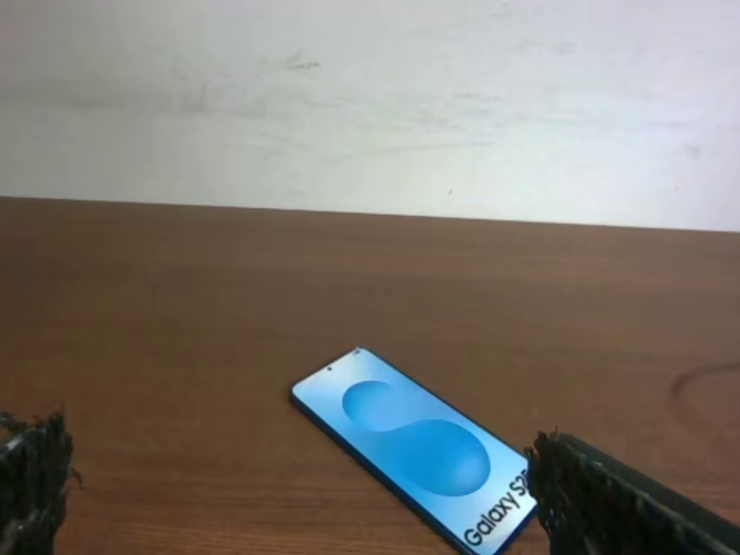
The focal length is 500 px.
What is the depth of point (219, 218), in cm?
59.6
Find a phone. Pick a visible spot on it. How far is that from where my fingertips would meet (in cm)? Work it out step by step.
Where the fingertips would meet: at (305, 455), depth: about 9.5 cm
Phone: at (438, 460), depth: about 29.5 cm
Forward = object depth - fingertip depth = 29.5 - 9.5 = 20.0 cm
Right of the fingertips: about 7.6 cm
Down from the fingertips: about 7.4 cm
Distance = sqrt(forward^2 + right^2 + down^2) = sqrt(20.0^2 + 7.6^2 + 7.4^2) = 22.6 cm
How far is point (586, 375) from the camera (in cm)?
37.6
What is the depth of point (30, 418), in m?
0.32
